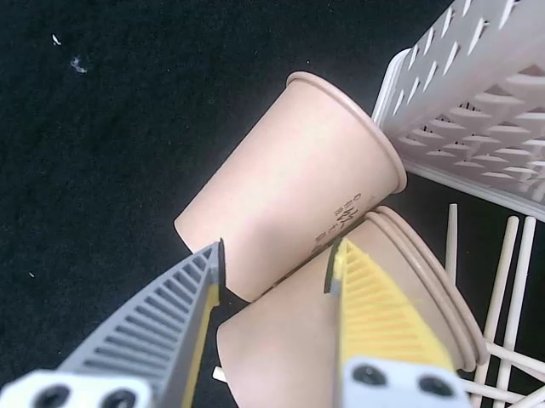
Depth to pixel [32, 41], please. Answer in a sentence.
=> In camera coordinates, pixel [32, 41] has a depth of 21.9 centimeters.
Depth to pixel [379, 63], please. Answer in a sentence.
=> In camera coordinates, pixel [379, 63] has a depth of 23.3 centimeters.
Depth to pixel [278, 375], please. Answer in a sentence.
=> In camera coordinates, pixel [278, 375] has a depth of 14.4 centimeters.
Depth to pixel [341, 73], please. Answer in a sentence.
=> In camera coordinates, pixel [341, 73] has a depth of 23.0 centimeters.
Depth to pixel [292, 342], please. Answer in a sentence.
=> In camera coordinates, pixel [292, 342] has a depth of 14.7 centimeters.
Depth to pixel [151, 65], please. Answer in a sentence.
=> In camera coordinates, pixel [151, 65] has a depth of 22.2 centimeters.
